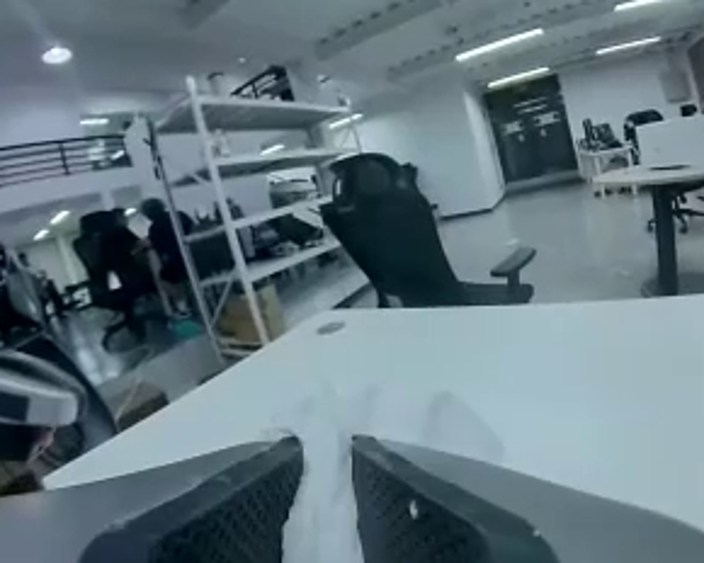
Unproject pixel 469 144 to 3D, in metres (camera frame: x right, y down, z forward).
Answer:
(1.785, -2.041, 5.212)

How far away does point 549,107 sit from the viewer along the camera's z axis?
5105 millimetres

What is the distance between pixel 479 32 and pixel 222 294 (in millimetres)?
5014

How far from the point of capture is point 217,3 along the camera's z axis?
7.714 ft

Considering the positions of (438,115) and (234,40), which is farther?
(438,115)

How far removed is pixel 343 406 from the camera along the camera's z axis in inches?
16.60

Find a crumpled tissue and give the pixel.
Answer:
(321,549)

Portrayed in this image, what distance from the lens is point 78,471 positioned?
36.8 cm

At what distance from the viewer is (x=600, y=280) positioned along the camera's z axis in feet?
7.981

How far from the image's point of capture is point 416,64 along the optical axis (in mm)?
5096

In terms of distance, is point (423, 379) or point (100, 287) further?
point (100, 287)

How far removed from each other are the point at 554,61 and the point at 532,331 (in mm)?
6253

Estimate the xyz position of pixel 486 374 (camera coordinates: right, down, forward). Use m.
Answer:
(0.155, 0.108, 0.409)

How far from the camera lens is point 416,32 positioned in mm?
4260

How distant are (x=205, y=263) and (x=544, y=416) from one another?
2867 millimetres

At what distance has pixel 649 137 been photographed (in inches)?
65.81

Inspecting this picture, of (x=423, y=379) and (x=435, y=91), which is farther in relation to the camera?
(x=435, y=91)

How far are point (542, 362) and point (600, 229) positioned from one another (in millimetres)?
4067
